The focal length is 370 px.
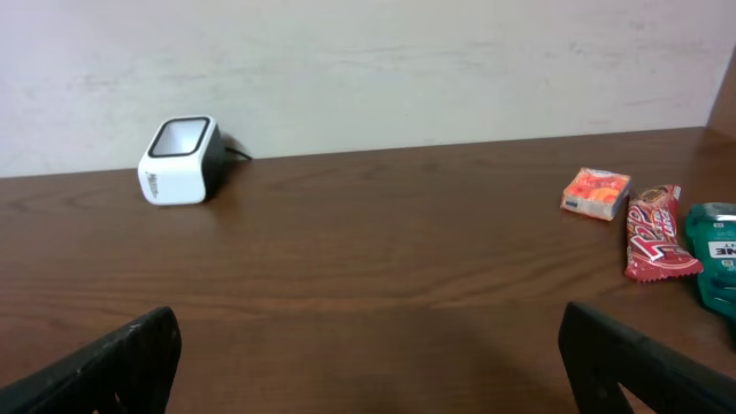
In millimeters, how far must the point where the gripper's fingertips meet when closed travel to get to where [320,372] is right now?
200

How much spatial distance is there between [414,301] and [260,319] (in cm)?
13.3

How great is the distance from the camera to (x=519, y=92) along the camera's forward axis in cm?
57.3

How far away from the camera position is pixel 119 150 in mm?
587

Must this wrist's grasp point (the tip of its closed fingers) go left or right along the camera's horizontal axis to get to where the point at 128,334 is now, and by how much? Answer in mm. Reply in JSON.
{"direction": "left", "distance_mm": 48}

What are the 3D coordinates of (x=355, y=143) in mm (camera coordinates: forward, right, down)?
(602, -14, -100)

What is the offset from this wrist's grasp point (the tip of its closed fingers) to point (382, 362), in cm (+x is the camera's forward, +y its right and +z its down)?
(18.0, 1.3, 8.1)

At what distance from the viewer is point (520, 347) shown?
10.93 inches

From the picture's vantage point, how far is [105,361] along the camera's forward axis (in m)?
0.069

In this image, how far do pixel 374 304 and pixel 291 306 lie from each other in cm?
7.3

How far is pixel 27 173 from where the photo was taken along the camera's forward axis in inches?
24.02

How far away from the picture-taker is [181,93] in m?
0.540

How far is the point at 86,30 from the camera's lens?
19.62 inches

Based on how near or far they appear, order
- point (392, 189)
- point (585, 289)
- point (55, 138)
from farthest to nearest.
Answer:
point (55, 138) → point (392, 189) → point (585, 289)

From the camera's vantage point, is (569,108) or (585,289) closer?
(585,289)

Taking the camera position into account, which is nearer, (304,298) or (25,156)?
(304,298)

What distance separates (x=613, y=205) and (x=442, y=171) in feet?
0.699

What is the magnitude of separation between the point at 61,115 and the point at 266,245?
42.3 cm

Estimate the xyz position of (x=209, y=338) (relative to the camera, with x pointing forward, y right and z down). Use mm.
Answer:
(305, -127, 109)

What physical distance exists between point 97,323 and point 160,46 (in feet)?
1.219

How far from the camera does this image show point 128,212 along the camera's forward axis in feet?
1.590

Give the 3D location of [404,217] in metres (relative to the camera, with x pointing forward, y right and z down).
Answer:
(0.438, 0.046, 0.015)

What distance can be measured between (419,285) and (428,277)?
14mm

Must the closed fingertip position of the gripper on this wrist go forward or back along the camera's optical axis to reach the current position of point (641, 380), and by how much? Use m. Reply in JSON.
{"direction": "back", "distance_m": 0.028}

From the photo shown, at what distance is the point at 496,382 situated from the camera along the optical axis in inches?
10.07

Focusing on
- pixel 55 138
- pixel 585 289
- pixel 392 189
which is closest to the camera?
pixel 585 289

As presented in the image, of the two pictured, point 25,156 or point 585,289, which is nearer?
point 585,289
